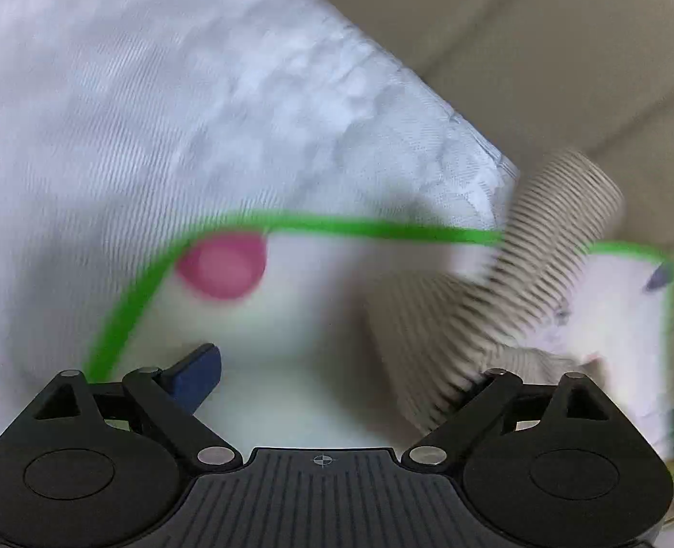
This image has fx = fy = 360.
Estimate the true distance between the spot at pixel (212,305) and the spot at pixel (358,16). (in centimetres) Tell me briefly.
Straight line: 35.7 centimetres.
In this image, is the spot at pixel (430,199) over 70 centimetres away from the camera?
No.
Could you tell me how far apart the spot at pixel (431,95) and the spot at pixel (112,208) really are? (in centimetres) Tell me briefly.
Straight line: 33.5 centimetres.
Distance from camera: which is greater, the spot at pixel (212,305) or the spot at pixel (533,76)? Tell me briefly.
Farther: the spot at pixel (533,76)
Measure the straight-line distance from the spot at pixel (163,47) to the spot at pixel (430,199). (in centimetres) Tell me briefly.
Estimated: 24.1 centimetres.
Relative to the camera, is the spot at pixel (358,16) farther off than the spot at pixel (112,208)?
Yes.
